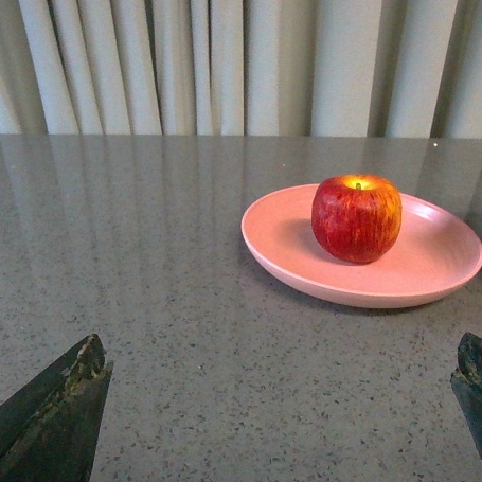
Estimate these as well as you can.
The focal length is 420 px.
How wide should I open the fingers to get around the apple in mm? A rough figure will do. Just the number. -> 67
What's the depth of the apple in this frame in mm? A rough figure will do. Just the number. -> 311
